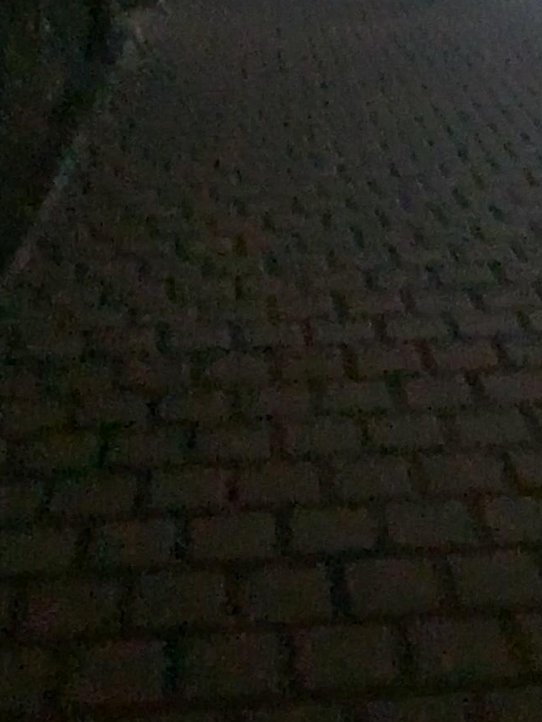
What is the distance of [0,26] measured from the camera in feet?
15.9

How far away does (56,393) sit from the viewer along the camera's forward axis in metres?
3.34

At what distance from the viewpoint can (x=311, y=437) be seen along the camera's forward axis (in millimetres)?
3048

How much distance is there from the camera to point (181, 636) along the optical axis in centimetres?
239

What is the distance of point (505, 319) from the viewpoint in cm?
361

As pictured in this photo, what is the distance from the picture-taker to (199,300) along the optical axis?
389 cm

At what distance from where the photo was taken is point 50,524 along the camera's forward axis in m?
2.76

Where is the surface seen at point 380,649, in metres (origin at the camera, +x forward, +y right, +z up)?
(2.33, 0.19, -0.50)

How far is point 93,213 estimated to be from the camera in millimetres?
4728

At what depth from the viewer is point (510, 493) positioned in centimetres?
276
